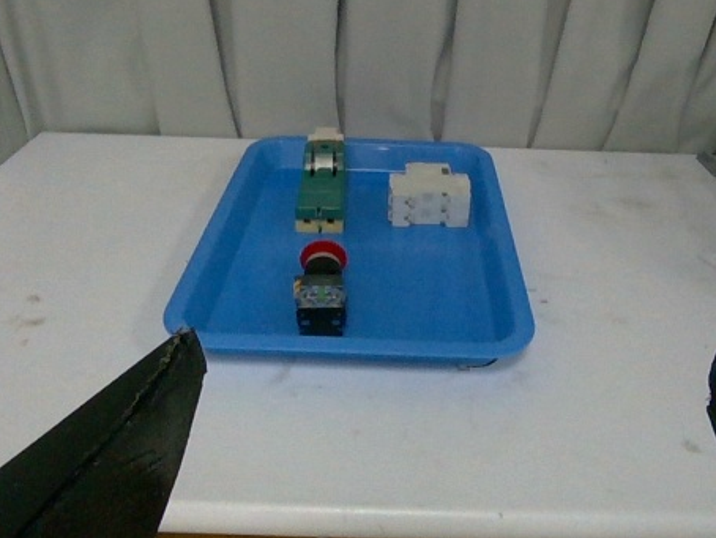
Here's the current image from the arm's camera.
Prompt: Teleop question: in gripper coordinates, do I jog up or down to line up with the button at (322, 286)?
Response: Down

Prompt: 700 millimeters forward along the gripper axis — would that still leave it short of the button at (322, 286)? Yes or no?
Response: No

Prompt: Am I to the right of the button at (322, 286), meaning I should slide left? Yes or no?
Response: Yes

